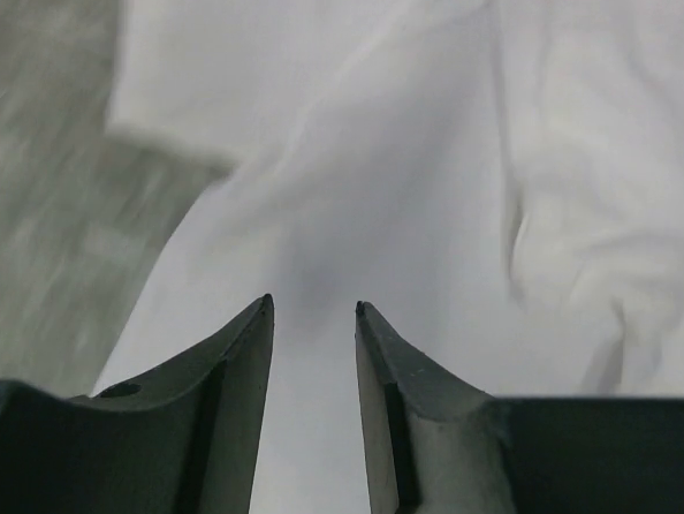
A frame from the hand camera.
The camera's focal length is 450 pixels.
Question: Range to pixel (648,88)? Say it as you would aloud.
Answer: Twenty-five centimetres.

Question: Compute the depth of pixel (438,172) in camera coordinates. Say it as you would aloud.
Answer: Twenty-four centimetres.

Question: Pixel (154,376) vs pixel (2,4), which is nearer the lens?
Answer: Pixel (154,376).

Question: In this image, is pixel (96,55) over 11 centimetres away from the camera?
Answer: Yes.

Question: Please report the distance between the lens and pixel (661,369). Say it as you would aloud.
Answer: Twenty-five centimetres.

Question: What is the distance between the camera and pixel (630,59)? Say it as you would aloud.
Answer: Twenty-five centimetres.

